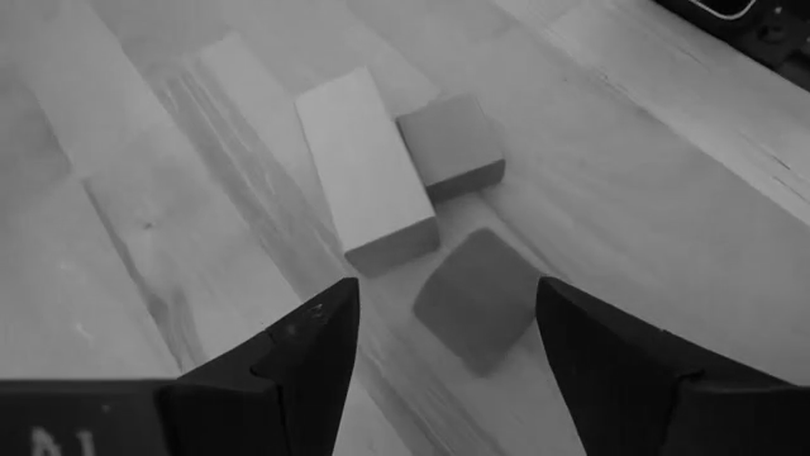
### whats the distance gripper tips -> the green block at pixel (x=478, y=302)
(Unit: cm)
~0.9 cm

